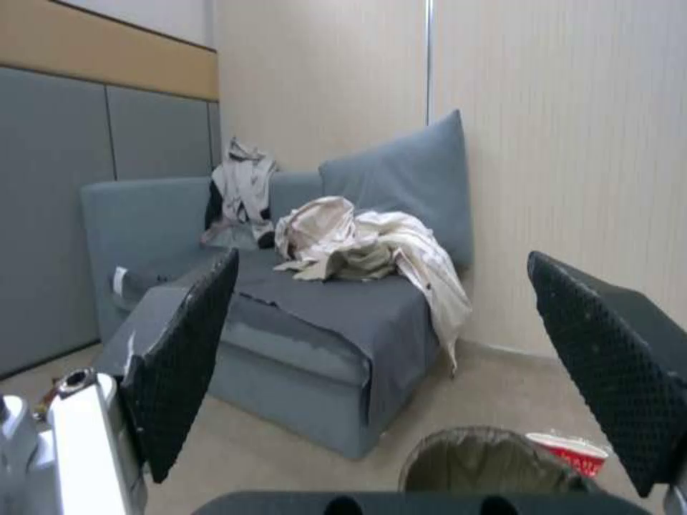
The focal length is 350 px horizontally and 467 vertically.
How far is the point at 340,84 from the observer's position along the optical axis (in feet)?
5.306

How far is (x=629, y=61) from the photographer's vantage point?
1.098 m

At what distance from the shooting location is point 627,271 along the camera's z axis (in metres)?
1.164

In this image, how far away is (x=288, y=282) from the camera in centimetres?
115.3

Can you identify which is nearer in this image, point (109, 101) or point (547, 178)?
point (547, 178)

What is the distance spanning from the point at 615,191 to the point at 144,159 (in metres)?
1.983

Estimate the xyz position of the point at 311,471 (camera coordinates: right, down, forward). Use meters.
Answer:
(-0.081, 0.387, 0.864)

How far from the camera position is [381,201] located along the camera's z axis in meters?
1.386

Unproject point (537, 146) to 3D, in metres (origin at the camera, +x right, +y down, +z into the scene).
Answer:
(0.685, -0.306, 1.250)

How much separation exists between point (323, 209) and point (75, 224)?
3.601ft

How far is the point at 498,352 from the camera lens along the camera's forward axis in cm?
137.7

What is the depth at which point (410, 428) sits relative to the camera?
994 mm

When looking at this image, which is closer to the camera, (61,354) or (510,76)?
(510,76)

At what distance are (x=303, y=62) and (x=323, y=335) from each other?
1217 mm

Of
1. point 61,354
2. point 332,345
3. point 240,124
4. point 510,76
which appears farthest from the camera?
point 240,124

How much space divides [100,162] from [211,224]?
1.703 ft

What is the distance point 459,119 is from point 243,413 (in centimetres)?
105.9

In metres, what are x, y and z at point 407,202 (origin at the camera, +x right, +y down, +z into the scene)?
(0.238, -0.166, 1.332)

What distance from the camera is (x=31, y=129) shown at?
1.369m

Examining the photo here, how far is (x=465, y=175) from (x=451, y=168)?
0.207 ft

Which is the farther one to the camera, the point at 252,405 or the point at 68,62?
the point at 68,62

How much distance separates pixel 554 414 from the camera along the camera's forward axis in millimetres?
1028

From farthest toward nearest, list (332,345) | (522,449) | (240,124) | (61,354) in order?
(240,124) → (61,354) → (332,345) → (522,449)
